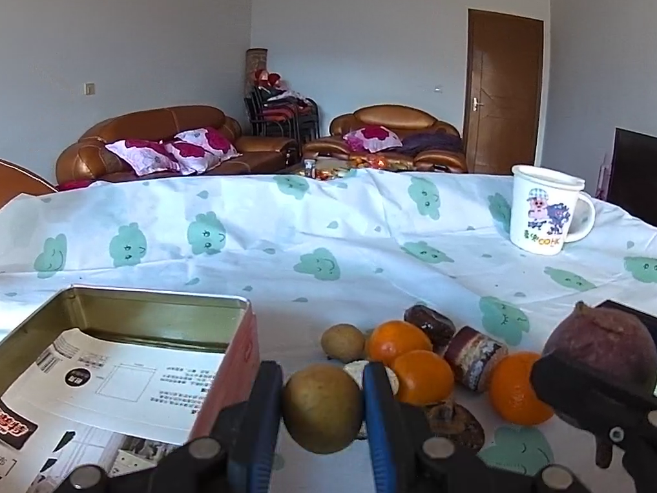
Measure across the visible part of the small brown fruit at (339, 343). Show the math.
Physical size ≈ 2.9 cm
Edge pixels: (320, 343), (365, 343)
Size in the image = 365 - 320 = 45 px
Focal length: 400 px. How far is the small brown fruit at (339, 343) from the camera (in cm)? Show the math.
Depth = focal length × physical size / size in the image = 400 × 2.9 / 45 = 25.8 cm
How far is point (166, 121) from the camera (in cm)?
291.4
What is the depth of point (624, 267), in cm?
37.3
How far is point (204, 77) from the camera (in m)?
3.627
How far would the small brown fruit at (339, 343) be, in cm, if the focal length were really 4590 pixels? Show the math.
Depth = focal length × physical size / size in the image = 4590 × 2.9 / 45 = 295.8 cm
